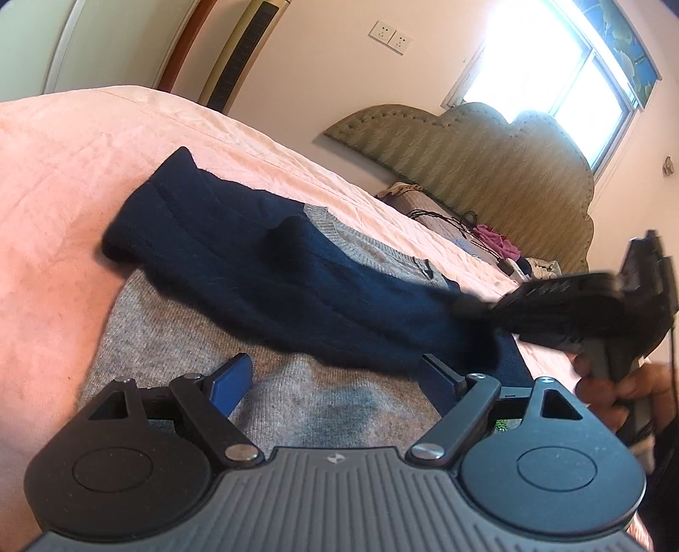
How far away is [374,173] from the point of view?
135.7cm

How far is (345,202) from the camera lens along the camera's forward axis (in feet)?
1.509

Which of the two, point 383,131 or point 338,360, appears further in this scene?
point 383,131

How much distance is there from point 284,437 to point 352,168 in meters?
1.349

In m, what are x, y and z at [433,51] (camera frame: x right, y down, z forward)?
(0.433, -1.007, 1.072)

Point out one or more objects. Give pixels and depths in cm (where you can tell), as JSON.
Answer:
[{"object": "green padded headboard", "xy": [488, 157], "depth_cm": 129.6}, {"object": "pink bed sheet", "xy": [63, 178]}, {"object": "tall floor fan", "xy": [241, 55], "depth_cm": 86.7}]

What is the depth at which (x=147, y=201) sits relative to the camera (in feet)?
0.555

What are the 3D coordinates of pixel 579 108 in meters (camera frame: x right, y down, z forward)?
(1.410, -0.994, 1.204)

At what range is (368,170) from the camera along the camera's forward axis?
1350 millimetres

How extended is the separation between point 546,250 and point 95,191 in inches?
80.06

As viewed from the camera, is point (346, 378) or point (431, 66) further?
point (431, 66)

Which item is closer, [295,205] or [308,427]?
[308,427]

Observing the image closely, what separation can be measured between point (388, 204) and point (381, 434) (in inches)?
46.78

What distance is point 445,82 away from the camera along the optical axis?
1151mm

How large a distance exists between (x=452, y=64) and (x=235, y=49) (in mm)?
924

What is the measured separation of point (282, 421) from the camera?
5.16 inches

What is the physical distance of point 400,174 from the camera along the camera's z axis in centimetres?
134.4

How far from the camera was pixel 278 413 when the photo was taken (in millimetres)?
133
